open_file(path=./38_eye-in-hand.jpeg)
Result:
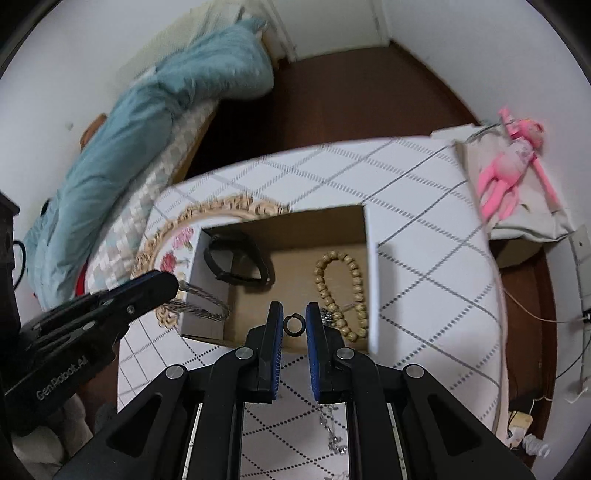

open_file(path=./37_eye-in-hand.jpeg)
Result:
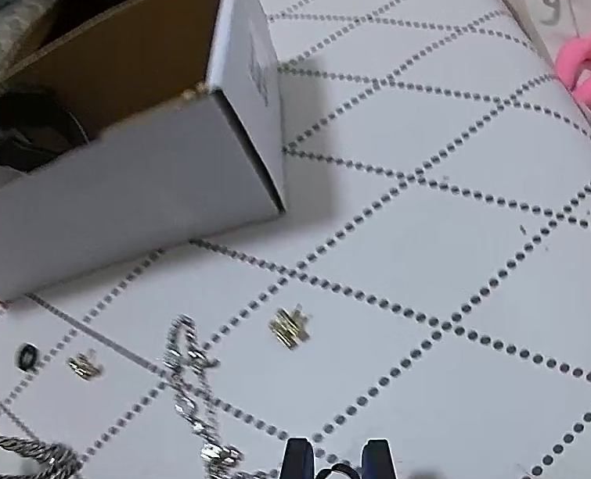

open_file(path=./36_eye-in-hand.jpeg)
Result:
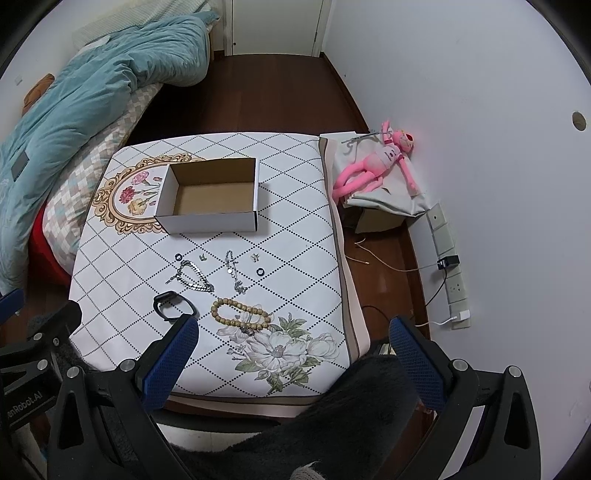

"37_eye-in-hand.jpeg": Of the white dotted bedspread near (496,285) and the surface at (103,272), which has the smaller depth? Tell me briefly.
The white dotted bedspread near (496,285), it seems.
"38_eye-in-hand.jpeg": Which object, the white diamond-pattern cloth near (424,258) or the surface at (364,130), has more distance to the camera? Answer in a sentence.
The surface at (364,130) is more distant.
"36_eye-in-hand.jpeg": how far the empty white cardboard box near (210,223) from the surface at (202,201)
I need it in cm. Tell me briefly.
Somewhere around 8.3 centimeters.
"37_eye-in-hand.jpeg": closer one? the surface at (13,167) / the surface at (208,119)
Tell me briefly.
The surface at (208,119), by the look of it.
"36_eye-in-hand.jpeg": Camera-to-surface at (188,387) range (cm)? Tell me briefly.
Roughly 29.8 centimeters from the viewpoint.
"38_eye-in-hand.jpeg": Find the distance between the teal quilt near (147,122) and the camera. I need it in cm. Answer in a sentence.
It's 42.1 centimeters away.
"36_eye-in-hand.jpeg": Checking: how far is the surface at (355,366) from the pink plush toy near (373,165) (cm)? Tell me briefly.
Best guess: 73.7 centimeters.
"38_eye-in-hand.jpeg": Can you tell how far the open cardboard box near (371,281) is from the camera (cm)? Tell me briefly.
Maybe 15.4 centimeters.
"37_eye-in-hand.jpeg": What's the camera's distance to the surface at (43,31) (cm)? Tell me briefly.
83.2 centimeters, roughly.
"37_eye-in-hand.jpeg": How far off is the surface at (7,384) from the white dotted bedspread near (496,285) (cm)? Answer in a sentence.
I'd say 23.1 centimeters.
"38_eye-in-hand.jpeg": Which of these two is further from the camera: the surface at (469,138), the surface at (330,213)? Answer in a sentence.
The surface at (469,138) is further.
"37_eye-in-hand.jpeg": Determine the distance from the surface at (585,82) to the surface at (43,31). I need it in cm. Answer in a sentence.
My estimate is 95.1 centimeters.
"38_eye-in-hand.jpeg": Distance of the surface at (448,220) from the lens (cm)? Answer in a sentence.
I'd estimate 21.4 centimeters.
